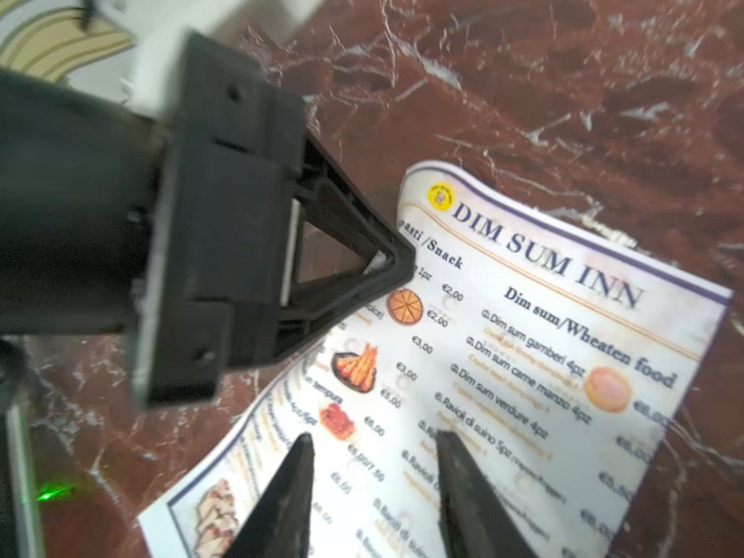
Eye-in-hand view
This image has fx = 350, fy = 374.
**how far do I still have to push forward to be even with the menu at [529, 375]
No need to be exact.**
4 cm or so.

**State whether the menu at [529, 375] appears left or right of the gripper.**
Looks like right.

